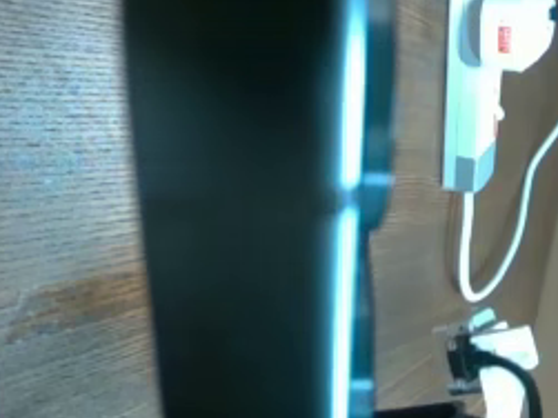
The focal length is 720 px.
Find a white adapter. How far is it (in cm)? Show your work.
Pixel: (499, 14)
Endpoints: (446, 40), (546, 42)
Apparent size = sqrt((546 - 446)^2 + (42 - 40)^2) = 100 px
Actual size: about 6.3 cm
Distance from the camera = focal length * actual size / apparent size = 720 * 6.3 / 100 = 45.4 cm
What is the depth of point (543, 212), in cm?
83.6
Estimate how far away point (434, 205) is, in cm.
52.6
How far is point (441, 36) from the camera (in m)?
0.469
